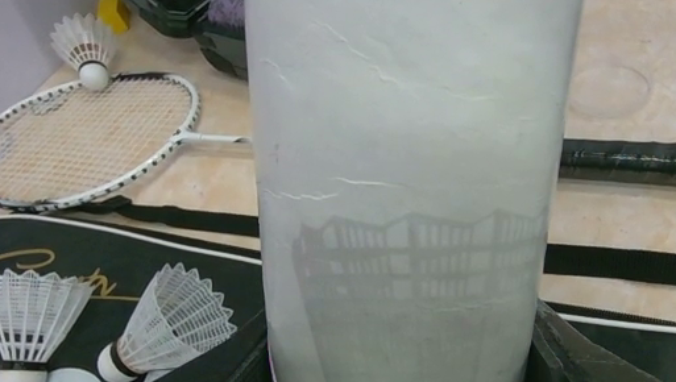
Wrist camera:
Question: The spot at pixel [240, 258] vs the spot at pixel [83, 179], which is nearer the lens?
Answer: The spot at pixel [240, 258].

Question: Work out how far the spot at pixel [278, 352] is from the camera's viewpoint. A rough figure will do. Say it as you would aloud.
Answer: One hundred millimetres.

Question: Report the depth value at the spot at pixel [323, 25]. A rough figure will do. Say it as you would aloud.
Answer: Eighty millimetres.

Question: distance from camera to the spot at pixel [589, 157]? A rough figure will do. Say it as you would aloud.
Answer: Three hundred fifty-eight millimetres.

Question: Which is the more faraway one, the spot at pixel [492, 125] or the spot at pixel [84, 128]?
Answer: The spot at pixel [84, 128].

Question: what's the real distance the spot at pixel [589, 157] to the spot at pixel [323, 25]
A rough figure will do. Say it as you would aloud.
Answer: Three hundred twenty-five millimetres.

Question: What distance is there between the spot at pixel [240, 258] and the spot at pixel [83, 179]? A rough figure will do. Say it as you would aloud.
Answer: Two hundred twenty millimetres.

